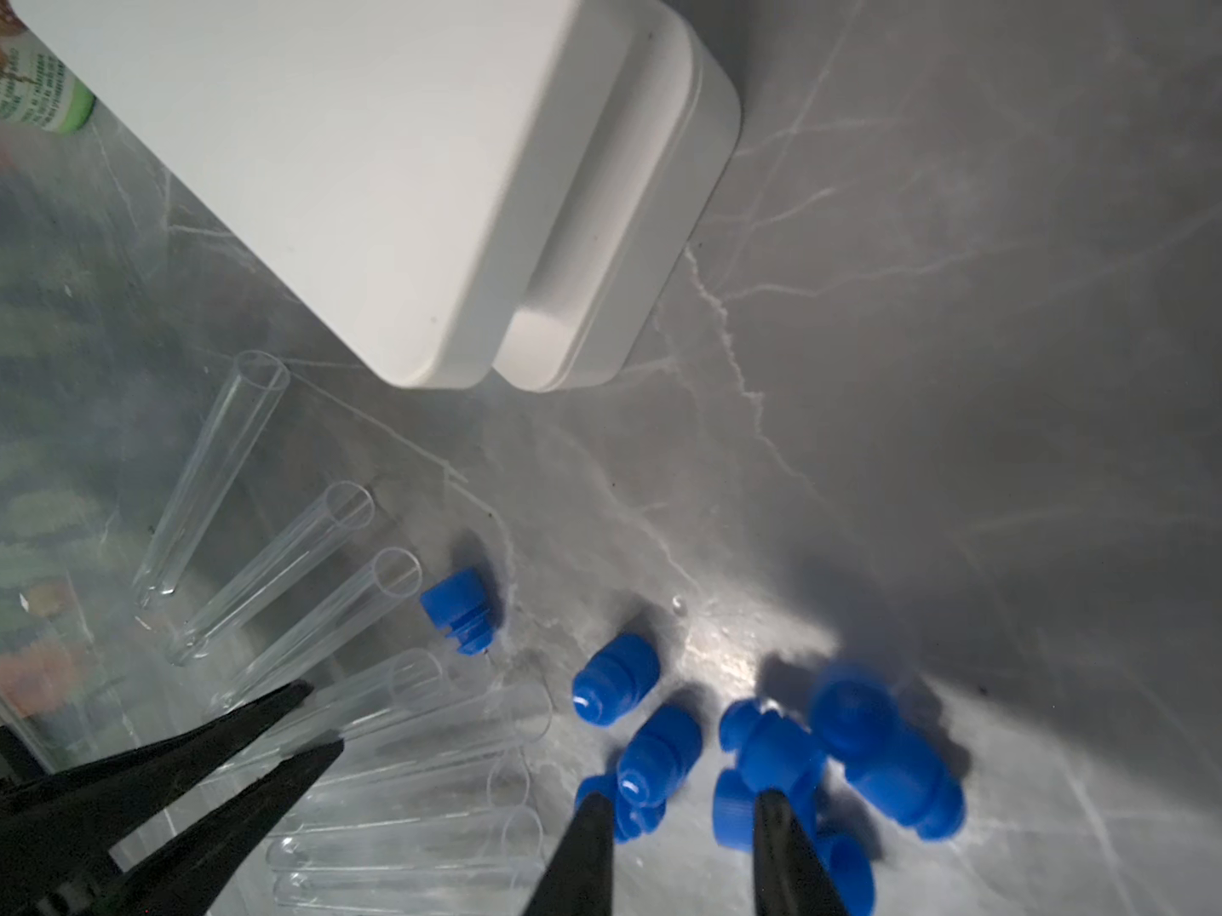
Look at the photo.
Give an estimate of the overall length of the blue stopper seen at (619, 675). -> 2.2 centimeters
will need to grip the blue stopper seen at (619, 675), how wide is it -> 1.5 centimeters
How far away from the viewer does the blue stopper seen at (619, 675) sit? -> 13.1 centimeters
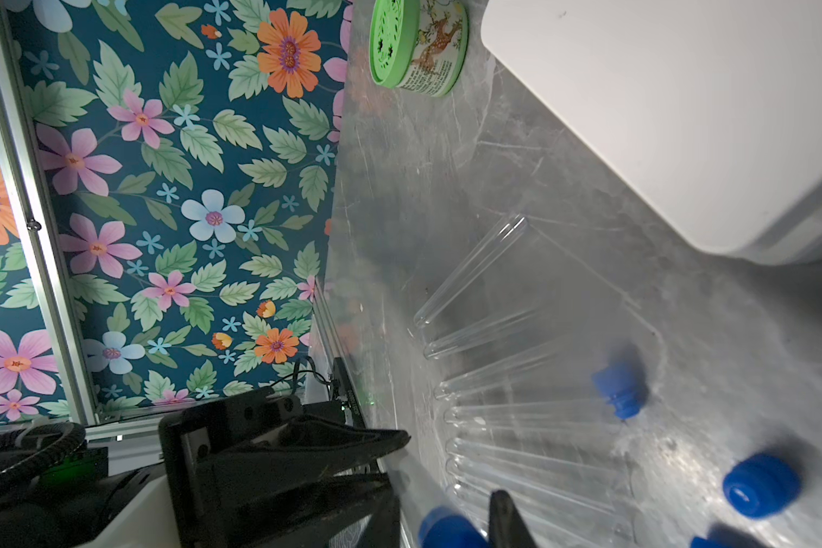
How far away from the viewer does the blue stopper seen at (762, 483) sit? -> 10.9 centimeters
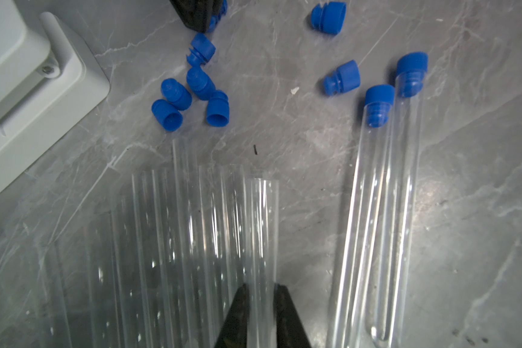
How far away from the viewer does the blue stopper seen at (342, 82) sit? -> 12.4 centimeters
